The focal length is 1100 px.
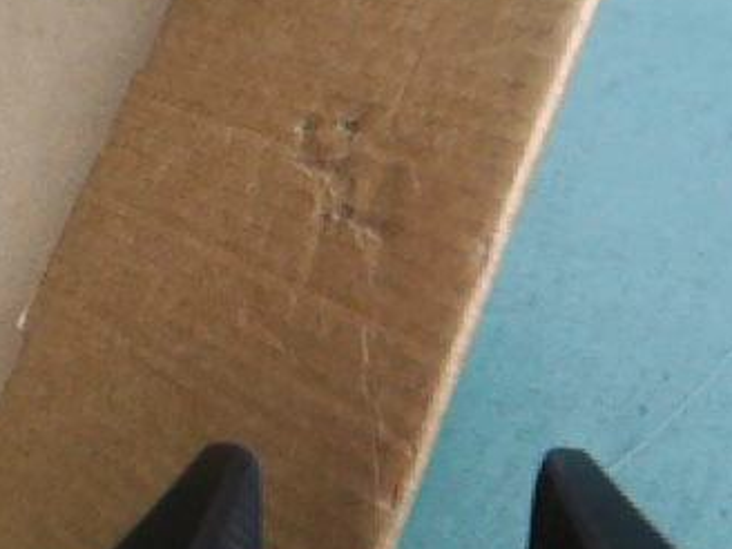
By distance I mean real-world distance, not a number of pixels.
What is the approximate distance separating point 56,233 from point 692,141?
0.15 metres

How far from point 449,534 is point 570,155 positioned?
0.308 ft

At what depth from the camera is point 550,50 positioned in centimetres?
14.5

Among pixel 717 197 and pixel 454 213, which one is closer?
pixel 454 213

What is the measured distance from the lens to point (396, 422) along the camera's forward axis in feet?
0.48

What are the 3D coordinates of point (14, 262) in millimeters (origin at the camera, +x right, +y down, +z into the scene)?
(-79, -3, 251)

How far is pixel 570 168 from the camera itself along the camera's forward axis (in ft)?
0.86

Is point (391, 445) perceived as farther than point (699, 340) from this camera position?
No

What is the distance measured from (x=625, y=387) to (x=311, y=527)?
13.0 centimetres

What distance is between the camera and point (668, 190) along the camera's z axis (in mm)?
263

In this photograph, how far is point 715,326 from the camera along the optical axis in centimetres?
26.4

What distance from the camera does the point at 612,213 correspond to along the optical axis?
0.26 meters

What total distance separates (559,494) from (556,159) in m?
0.17

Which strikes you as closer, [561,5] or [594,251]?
[561,5]

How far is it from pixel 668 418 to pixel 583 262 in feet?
0.14

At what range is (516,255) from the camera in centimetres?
26.1

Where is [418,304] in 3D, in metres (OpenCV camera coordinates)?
(0.007, 0.004, 0.150)

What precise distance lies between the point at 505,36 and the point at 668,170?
0.12 meters

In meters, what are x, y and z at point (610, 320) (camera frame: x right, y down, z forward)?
(0.058, 0.011, 0.262)

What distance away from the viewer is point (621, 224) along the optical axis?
10.33 inches

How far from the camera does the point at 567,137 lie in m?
0.26
